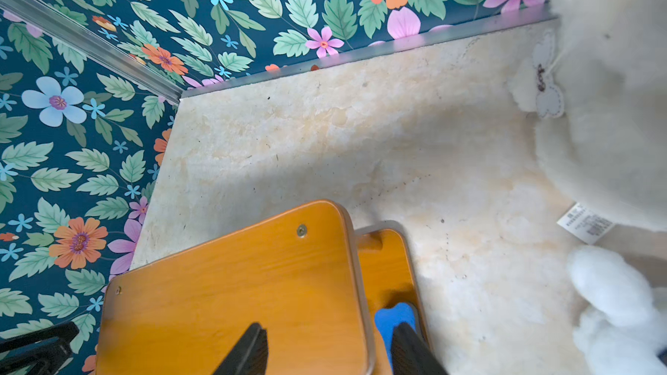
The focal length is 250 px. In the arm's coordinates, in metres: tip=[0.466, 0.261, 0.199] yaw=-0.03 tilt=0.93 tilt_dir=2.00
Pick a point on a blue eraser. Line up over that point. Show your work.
Blue eraser: at (391, 317)
Spot straight below the gripper: (360, 324)
Error right in the image ≈ -0.019 m, ignoring height (the point only appears right of the landing spot because of the viewpoint)
Error up in the image ≈ -0.008 m, ignoring height (the point only appears above the landing spot because of the viewpoint)
Image right, in the arm's axes = (cos(yaw), sin(yaw)) = (cos(-0.03), sin(-0.03)) = (1.000, -0.030)
Image up, in the arm's axes = (-sin(yaw), cos(yaw)) = (0.030, 1.000)
Move = error right · image right + error up · image up = -0.019 · (1.000, -0.030) + (-0.008) · (0.030, 1.000) = (-0.019, -0.007) m
Goal = tip + move = (0.466, 0.261) + (-0.019, -0.007) = (0.447, 0.254) m
Length of the move = √((-0.019)² + (-0.007)²) = 0.02025 m
Lined up already (within 0.02 m)? 0.02025 ≥ 0.02, so no
